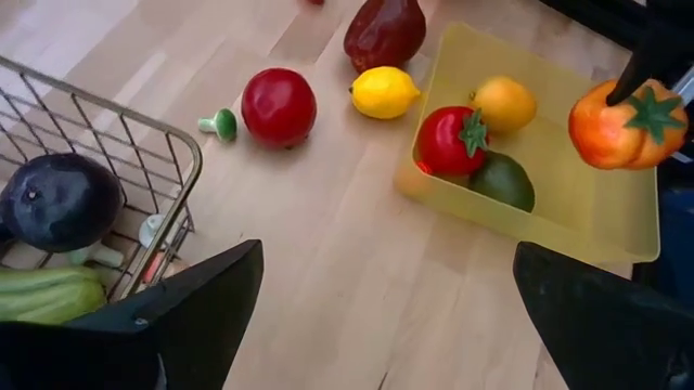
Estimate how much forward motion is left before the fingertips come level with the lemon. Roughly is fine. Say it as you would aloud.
Twenty-six centimetres
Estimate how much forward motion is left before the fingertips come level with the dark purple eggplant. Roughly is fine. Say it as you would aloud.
Eleven centimetres
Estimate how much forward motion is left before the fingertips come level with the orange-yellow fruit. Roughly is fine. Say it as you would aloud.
Twenty-eight centimetres
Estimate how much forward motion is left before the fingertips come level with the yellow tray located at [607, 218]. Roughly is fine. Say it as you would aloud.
Twenty-six centimetres
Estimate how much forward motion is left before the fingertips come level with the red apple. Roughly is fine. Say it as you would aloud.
Twenty-one centimetres
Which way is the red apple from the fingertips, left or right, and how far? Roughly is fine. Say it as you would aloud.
Seven centimetres left
